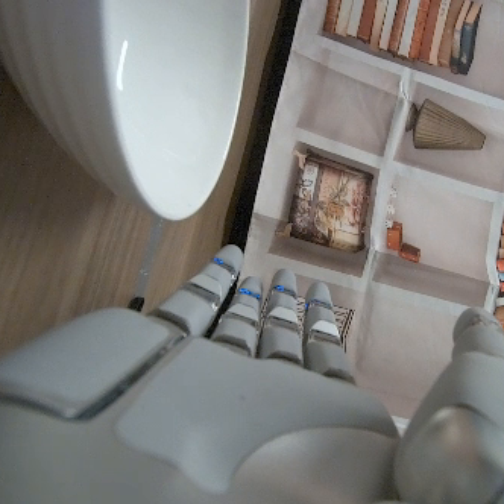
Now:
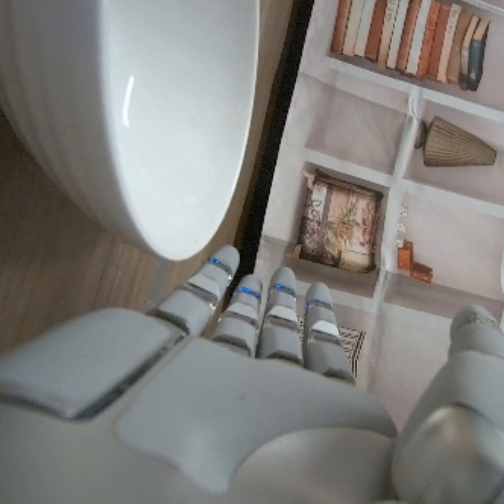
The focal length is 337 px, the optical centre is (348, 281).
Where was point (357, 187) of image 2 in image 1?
[347, 168]
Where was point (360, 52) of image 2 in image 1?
[353, 32]
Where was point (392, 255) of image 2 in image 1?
[381, 236]
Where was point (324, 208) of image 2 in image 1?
[314, 188]
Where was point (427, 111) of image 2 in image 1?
[418, 94]
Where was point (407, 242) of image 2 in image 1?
[396, 223]
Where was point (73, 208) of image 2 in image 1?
[69, 169]
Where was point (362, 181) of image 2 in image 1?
[352, 162]
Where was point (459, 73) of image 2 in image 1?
[450, 56]
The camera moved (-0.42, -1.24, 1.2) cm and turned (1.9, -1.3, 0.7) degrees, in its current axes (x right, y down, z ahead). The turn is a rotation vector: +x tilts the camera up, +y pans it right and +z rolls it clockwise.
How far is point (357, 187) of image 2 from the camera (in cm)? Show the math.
Match in image 1: (347, 168)
Lens distortion: small, but non-square pixels can throw off triangulation
Estimated depth ≈ 53.4 cm
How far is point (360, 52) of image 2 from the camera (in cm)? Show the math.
Match in image 1: (353, 32)
Lens distortion: small, but non-square pixels can throw off triangulation
Estimated depth ≈ 55.0 cm
